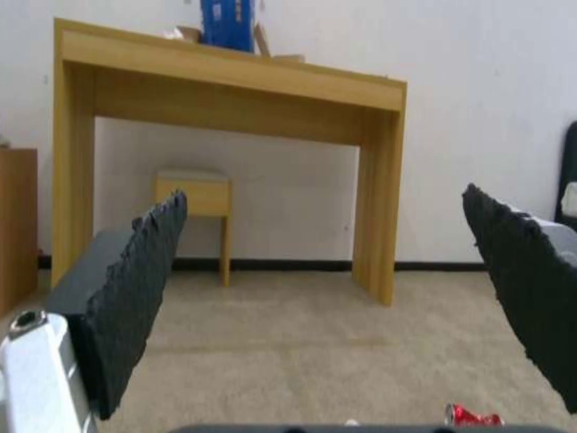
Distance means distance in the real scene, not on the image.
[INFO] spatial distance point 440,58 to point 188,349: 182 cm
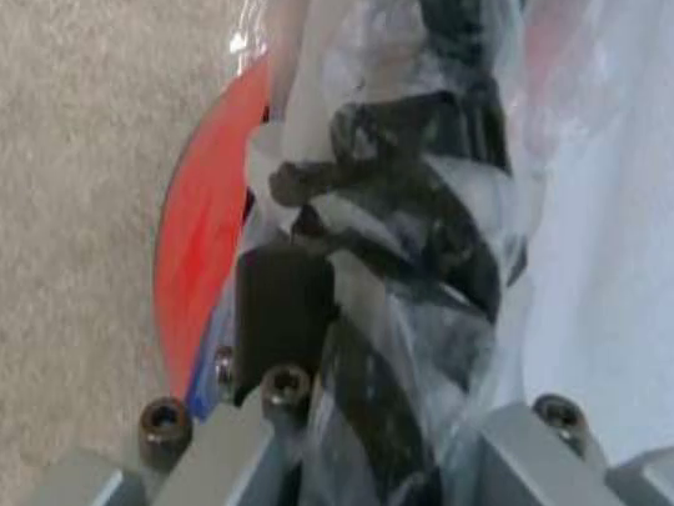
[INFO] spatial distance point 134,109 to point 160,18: 5 cm
